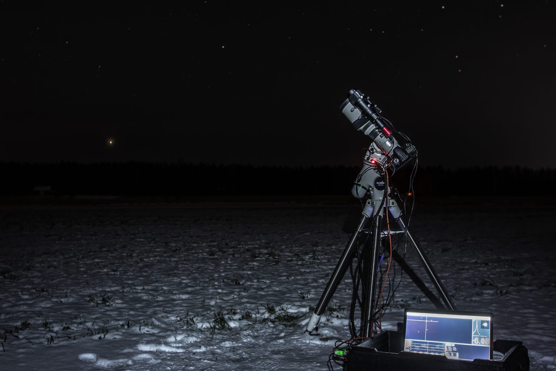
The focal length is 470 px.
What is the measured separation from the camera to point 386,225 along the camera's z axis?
439cm

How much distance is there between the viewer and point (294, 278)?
25.2 feet

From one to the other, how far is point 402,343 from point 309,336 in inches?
49.4

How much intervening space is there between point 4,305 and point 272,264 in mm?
4528

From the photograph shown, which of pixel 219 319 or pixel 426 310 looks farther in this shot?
pixel 219 319

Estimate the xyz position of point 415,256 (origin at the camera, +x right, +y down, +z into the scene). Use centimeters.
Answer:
(284, 147, 975)

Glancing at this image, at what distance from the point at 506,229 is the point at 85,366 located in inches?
565

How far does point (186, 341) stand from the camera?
4512 millimetres

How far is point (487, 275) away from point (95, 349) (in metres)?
6.47

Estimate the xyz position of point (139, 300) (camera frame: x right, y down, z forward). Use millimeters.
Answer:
(-1812, 1503, 6207)

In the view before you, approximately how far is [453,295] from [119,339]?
14.6 feet

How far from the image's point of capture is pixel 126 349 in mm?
4266

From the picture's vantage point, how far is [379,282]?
7.36 metres

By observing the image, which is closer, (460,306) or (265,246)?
(460,306)

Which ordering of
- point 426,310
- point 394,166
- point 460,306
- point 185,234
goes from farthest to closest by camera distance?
point 185,234 > point 460,306 > point 394,166 > point 426,310

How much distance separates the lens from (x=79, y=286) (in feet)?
23.1

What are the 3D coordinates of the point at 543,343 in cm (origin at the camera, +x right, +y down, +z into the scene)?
(248, 148, 442)

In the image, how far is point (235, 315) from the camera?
5.40 metres

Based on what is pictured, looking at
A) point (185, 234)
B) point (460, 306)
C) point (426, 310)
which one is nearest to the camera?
point (426, 310)

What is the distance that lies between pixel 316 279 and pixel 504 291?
2.77 meters

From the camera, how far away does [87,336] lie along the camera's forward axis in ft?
15.3

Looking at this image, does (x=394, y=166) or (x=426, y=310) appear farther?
(x=394, y=166)

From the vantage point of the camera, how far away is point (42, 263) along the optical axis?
29.1 ft
